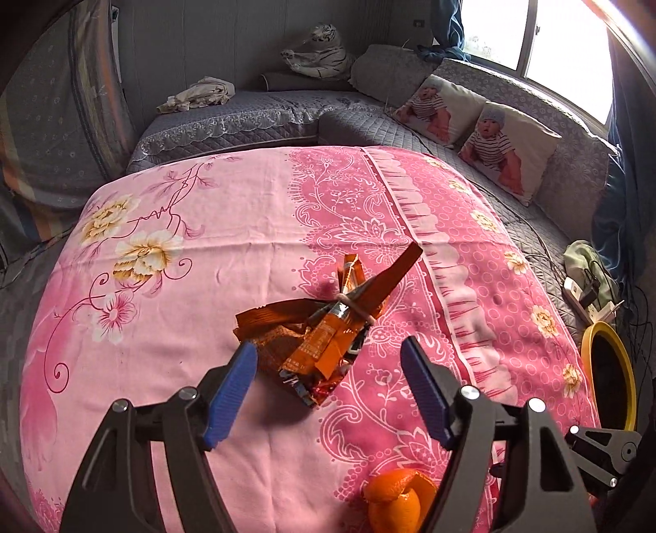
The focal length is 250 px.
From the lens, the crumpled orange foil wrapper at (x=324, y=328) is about 162 mm away.
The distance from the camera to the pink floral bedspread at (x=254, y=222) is 271 mm.
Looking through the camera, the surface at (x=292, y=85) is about 1412 mm away.
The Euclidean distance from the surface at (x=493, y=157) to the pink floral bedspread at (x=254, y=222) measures 983 mm.
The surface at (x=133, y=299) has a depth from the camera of 194 mm.
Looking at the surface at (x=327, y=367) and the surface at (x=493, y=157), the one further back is the surface at (x=493, y=157).
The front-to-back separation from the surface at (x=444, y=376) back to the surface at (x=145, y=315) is 103 mm.
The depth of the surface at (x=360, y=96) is 1420 mm.
